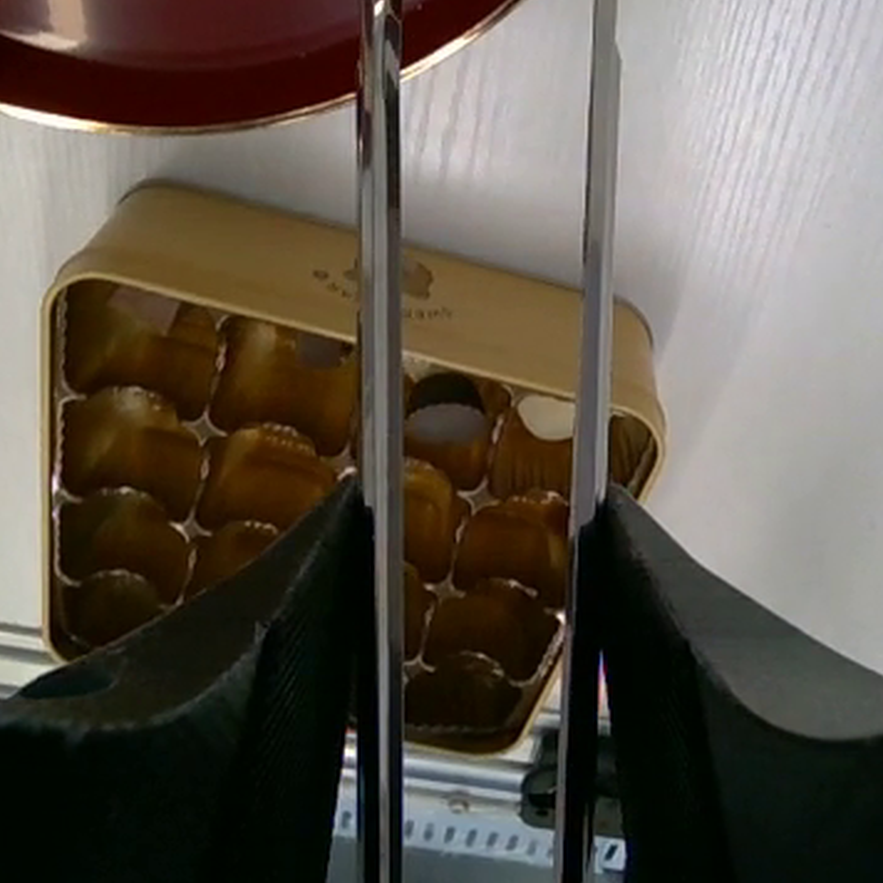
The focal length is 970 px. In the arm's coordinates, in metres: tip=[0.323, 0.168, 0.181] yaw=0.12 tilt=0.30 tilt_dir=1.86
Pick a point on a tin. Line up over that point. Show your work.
Tin: at (197, 266)
Going straight down, the gripper lands at: (518, 130)
Gap right in the image ~ -0.087 m
Gap up in the image ~ -0.026 m
Image right, in the arm's axes = (cos(yaw), sin(yaw)) = (cos(0.12), sin(0.12)) = (0.993, 0.120)
Image up, in the arm's axes = (-sin(yaw), cos(yaw)) = (-0.120, 0.993)
Move = gap right * image right + gap up * image up = -0.087 * (0.993, 0.120) + (-0.026) * (-0.120, 0.993) = (-0.083, -0.036) m
Target = tip + move = (0.323, 0.168) + (-0.083, -0.036) = (0.240, 0.132) m
Distance to move = sqrt((-0.083)**2 + (-0.036)**2) = 0.090 m
Lined up before moving (within 0.02 m)? 0.090 >= 0.02, so no
